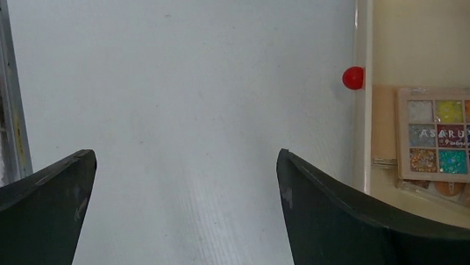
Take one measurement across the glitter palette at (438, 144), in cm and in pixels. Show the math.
Actual size ≈ 6.9 cm
Endpoints: (438, 89), (438, 180)
Size in pixels = 180 − 89 = 91 px
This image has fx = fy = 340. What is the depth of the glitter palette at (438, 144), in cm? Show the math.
Distance from the camera = focal length × actual size ÷ size in pixels = 340 × 6.9 ÷ 91 = 25.8 cm
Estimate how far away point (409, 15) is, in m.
0.312
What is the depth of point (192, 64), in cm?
36.2
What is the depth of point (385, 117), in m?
0.277
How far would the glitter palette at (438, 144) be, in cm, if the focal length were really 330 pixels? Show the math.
Distance from the camera = focal length × actual size ÷ size in pixels = 330 × 6.9 ÷ 91 = 25.0 cm
